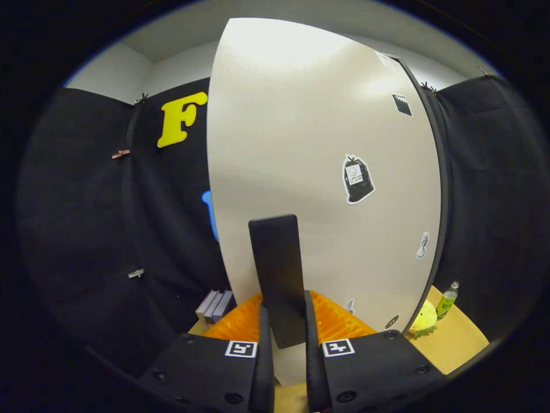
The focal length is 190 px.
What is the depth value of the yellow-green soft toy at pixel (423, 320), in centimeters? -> roughly 32.3 cm
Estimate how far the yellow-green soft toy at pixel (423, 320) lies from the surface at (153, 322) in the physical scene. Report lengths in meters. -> roughly 1.190 m
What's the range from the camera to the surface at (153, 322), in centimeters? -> roughly 64.2 cm
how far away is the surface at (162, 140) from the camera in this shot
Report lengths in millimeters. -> roughly 677 mm
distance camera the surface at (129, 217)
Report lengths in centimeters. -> roughly 68.4 cm
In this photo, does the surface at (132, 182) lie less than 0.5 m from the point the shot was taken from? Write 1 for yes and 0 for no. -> 0
